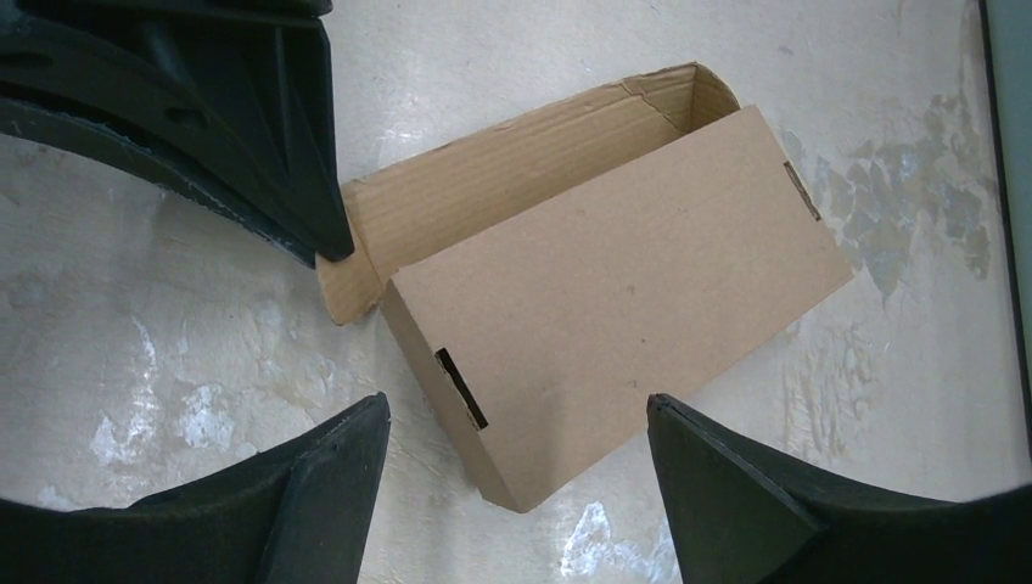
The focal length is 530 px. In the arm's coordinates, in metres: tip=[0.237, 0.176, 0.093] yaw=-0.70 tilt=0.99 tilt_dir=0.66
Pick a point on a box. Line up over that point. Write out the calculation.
Box: pixel (596, 248)
Where the gripper would land: (491, 390)
Offset right in the image ≈ 0.039 m
Offset up in the image ≈ 0.051 m
Image right, in the arm's axes = (cos(yaw), sin(yaw)) = (cos(-0.70), sin(-0.70)) = (0.765, -0.644)
Image up, in the arm's axes = (-sin(yaw), cos(yaw)) = (0.644, 0.765)
Move = offset right × image right + offset up × image up = 0.039 × (0.765, -0.644) + 0.051 × (0.644, 0.765) = (0.063, 0.014) m
New position = tip + move = (0.237, 0.176) + (0.063, 0.014) = (0.300, 0.190) m
Length of the move = √(0.063² + 0.014²) = 0.065 m
Lined up before moving (within 0.02 m)? 0.065 ≥ 0.02, so no
